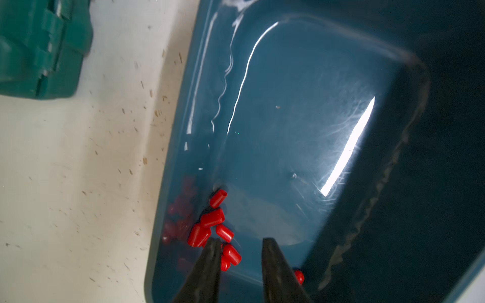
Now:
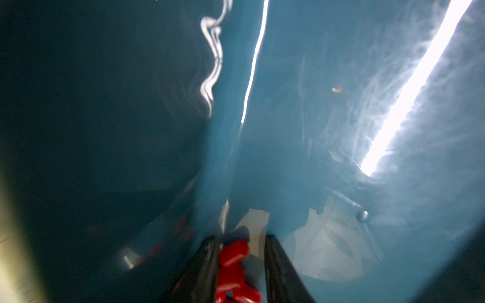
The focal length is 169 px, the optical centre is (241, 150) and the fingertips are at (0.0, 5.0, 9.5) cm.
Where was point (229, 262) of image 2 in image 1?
[215, 203]
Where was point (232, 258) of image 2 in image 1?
[216, 200]
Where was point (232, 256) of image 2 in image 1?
[216, 198]
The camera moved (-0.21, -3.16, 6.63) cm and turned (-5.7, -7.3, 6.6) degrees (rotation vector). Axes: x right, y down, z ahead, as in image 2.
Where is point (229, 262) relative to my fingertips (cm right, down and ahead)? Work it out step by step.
Match in image 1: (215, 203)
Lens distortion: small
Without the rotation = (215, 203) rotated by (5.7, 7.3, -6.6) degrees = (242, 186)
Disparity in y = 186 - 262 = -76 px
Pixels from centre = 186 - 150 = 36 px
Depth = (focal length * move down - pixels from centre * move ahead) / disparity = (169 * (-3.16) - 36 * 6.63) / (-76) = (-534.04 - 238.68) / (-76) = -772.72 / (-76) = 10.2 cm
Right of the camera: about -0.7 cm
Down from the camera: about 6.3 cm
Offset = (right, down, depth) - fingertips = (-0.7, 6.3, 10.2) - (0.0, 5.0, 9.5) = (-0.7, 1.3, 0.7) cm
Between the fingers? maybe
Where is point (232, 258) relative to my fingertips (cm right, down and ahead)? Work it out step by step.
Match in image 1: (216, 200)
Lens distortion: small
Without the rotation = (216, 200) rotated by (5.7, 7.3, -6.6) degrees = (243, 183)
Disparity in y = 183 - 258 = -75 px
Pixels from centre = 183 - 150 = 33 px
Depth = (focal length * move down - pixels from centre * move ahead) / disparity = (169 * (-3.16) - 33 * 6.63) / (-75) = (-534.04 - 218.79) / (-75) = -752.83 / (-75) = 10.0 cm
Right of the camera: about -0.5 cm
Down from the camera: about 5.9 cm
Offset = (right, down, depth) - fingertips = (-0.5, 5.9, 10.0) - (0.0, 5.0, 9.5) = (-0.5, 0.9, 0.5) cm
Between the fingers? maybe
